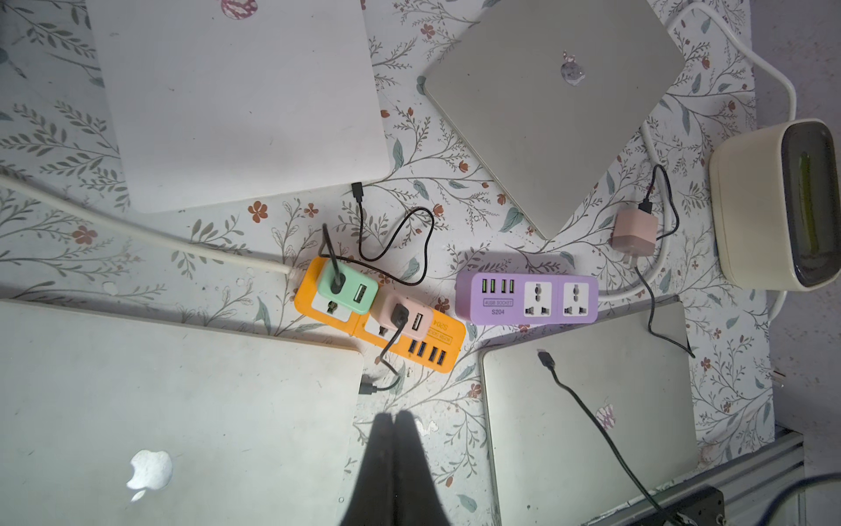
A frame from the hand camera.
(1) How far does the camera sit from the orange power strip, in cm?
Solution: 24.0
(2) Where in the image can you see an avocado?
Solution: Avocado not visible.
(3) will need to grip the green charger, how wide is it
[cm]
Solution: 2.5
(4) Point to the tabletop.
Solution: (454,191)
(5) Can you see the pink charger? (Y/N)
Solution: Y.
